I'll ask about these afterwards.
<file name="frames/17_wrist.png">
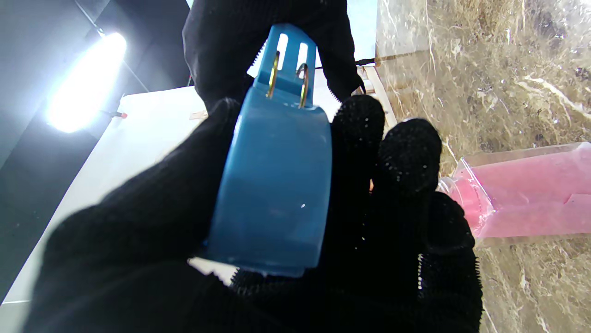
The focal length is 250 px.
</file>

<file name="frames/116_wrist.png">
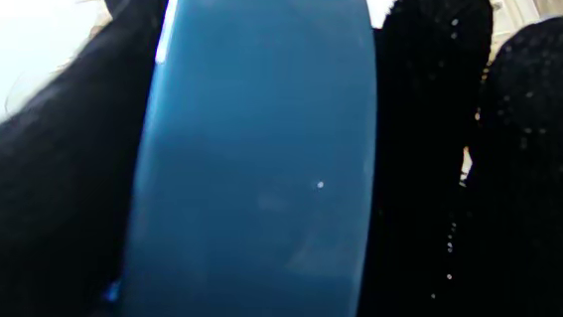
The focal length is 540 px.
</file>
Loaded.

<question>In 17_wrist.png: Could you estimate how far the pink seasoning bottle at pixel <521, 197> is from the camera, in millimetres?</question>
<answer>179 millimetres</answer>
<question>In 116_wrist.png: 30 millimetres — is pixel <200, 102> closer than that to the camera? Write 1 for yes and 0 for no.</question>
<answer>0</answer>
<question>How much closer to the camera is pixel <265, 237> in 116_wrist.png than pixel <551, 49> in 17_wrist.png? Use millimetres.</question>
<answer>146 millimetres</answer>
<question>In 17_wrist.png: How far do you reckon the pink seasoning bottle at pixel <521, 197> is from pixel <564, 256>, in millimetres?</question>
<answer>130 millimetres</answer>
